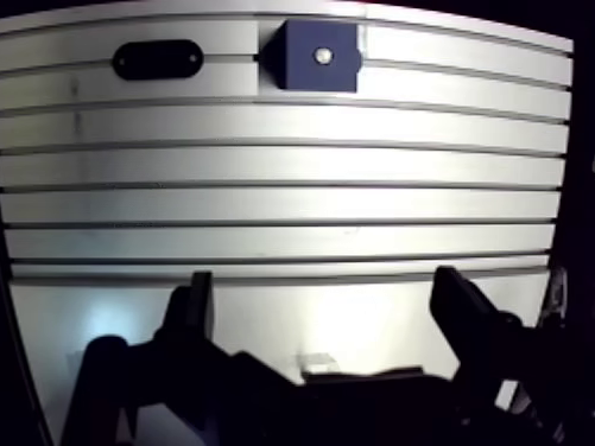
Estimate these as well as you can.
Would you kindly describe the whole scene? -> A pale metal surface with long parallel grooves fills most of the view, and the area around it is dark. Near its far edge are a dark blue block with a round, light-coloured spot and a black piece with rounded ends. The black fingers of a gripper reach in from the bottom, and light reflects off the metal.
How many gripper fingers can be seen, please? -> Two fingers
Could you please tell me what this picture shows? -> It shows a gripper over a silvery, grooved metal surface with a dark blue block and a flat black piece with rounded ends on it.
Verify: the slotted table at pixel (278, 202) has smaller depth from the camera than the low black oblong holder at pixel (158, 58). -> no
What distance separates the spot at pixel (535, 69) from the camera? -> 0.546 m
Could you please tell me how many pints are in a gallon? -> There are eight pints in a gallon.
